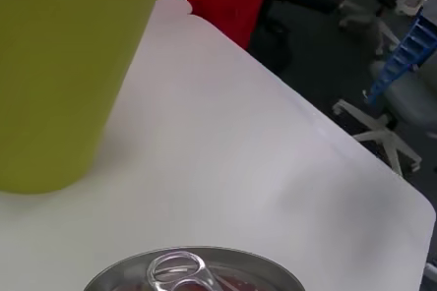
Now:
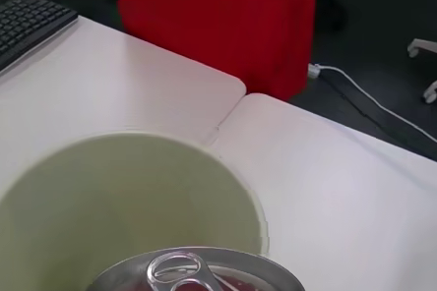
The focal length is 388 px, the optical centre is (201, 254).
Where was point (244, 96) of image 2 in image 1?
[190, 14]
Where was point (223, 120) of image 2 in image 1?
[163, 19]
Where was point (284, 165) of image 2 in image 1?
[209, 73]
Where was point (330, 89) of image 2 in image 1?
hidden
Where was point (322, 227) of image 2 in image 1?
[229, 128]
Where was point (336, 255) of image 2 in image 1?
[236, 151]
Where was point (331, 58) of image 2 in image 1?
hidden
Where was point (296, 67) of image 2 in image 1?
[241, 22]
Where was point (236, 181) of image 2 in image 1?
out of view
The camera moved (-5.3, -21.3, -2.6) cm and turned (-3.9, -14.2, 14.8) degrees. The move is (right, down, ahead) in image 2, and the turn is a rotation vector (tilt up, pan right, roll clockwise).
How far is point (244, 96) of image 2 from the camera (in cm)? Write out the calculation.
Match in image 1: (190, 14)
Lens distortion: small
Corrected for the turn = (190, 14) rotated by (3.9, 14.2, -14.8) degrees = (220, -26)
Shift in y = -26 - 96 = -122 px
Pixels from centre = -26 - 254 = -280 px
Depth = (focal length × move down - pixels from centre × move ahead) / shift = (388 × (-21.3) - (-280) × (-2.6)) / (-122) = (-8264.4 - 728) / (-122) = -8992.4 / (-122) = 73.7 cm
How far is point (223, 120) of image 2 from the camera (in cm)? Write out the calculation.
Match in image 1: (163, 19)
Lens distortion: small
Corrected for the turn = (163, 19) rotated by (3.9, 14.2, -14.8) degrees = (195, -9)
Shift in y = -9 - 120 = -129 px
Pixels from centre = -9 - 254 = -263 px
Depth = (focal length × move down - pixels from centre × move ahead) / shift = (388 × (-21.3) - (-263) × (-2.6)) / (-129) = (-8264.4 - 683.8) / (-129) = -8948.2 / (-129) = 69.4 cm
